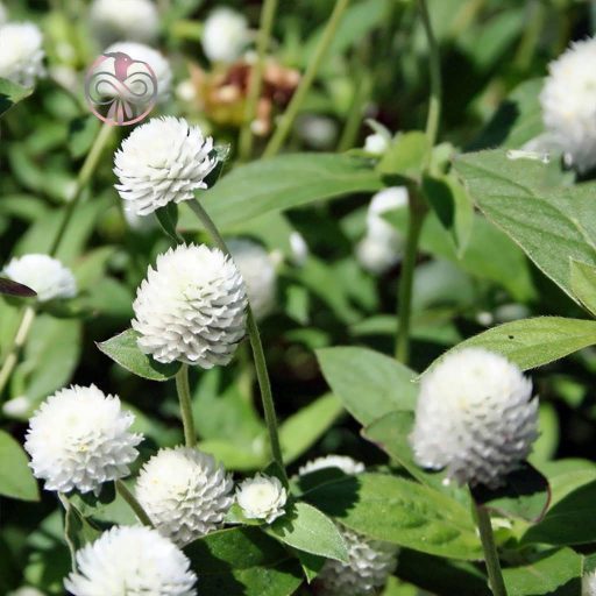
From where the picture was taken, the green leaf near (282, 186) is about 42 centimetres away.
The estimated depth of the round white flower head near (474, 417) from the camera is 29 centimetres.
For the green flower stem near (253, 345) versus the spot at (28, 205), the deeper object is the spot at (28, 205).
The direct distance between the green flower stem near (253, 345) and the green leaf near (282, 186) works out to 10 centimetres.
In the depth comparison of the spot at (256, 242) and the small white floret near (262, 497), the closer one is the small white floret near (262, 497).
